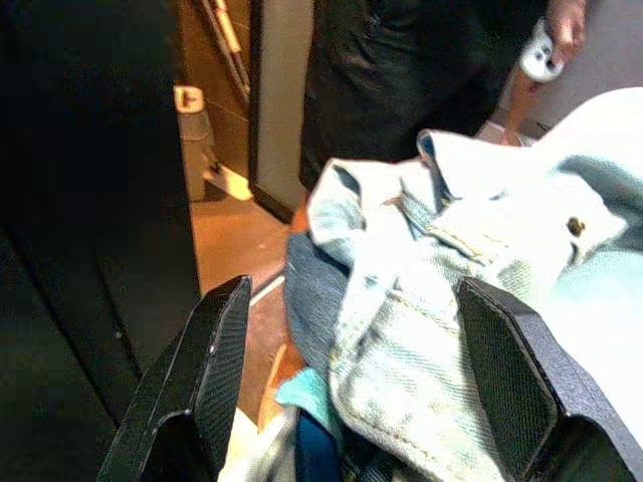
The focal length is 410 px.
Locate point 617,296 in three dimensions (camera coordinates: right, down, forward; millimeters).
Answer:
(90, 18, 123)

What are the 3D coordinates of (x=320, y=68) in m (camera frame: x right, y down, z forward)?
(-0.001, -0.188, 0.453)

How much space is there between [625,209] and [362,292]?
102 millimetres

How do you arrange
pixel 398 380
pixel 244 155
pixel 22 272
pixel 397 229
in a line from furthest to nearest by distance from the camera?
pixel 244 155 > pixel 22 272 > pixel 397 229 > pixel 398 380

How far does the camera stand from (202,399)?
7.1 centimetres

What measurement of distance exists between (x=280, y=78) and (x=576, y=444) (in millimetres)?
930

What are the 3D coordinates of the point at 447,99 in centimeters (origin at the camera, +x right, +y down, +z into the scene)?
(14.4, -15.7, 46.5)

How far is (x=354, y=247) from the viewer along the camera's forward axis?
0.145m

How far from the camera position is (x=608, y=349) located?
0.117 metres

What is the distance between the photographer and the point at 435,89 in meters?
0.447

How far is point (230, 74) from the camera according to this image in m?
1.006

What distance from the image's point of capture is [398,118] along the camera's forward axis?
1.510ft

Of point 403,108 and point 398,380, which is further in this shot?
point 403,108

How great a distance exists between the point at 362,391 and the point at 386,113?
0.400 metres

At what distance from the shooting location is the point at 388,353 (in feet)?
0.352

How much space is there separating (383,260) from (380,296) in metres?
0.014

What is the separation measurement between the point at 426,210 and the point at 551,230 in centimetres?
4.2

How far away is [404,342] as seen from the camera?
0.108 meters

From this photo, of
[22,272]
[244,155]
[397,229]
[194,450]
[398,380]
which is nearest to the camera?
[194,450]

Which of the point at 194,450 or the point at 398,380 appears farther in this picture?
the point at 398,380

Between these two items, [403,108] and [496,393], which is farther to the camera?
[403,108]

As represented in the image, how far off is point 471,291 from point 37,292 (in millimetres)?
294

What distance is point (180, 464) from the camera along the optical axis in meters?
0.070
